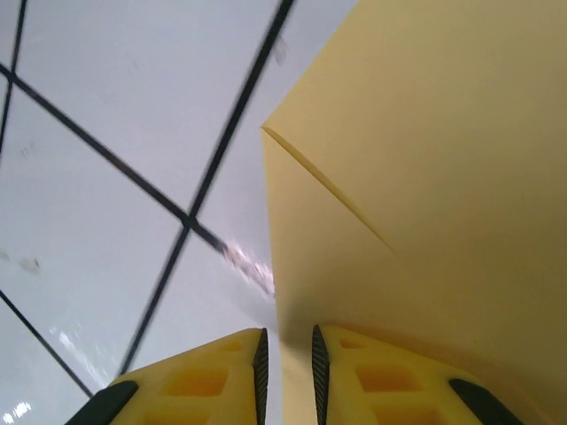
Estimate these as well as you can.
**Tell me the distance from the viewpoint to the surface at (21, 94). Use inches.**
5.3 in

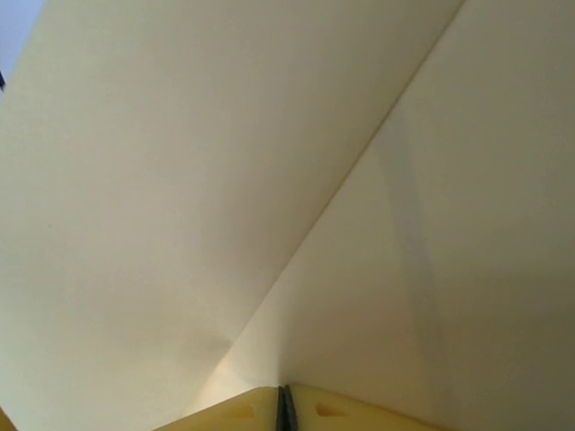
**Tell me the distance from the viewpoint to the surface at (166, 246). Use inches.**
3.1 in

